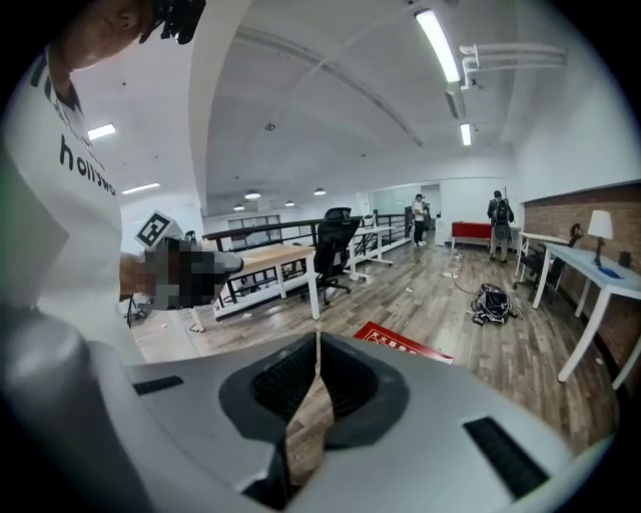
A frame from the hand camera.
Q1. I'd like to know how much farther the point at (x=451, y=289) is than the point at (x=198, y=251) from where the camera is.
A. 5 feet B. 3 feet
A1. A

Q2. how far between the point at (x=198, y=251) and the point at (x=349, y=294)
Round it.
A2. 6 feet.

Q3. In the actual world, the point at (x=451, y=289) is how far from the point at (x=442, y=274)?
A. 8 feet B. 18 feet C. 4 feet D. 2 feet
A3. D

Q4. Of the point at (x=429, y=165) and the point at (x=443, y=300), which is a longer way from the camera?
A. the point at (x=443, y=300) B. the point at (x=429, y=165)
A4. B

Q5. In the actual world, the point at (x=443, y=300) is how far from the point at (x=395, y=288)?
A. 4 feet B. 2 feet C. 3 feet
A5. B

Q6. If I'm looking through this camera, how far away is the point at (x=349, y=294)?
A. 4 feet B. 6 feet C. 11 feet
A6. B

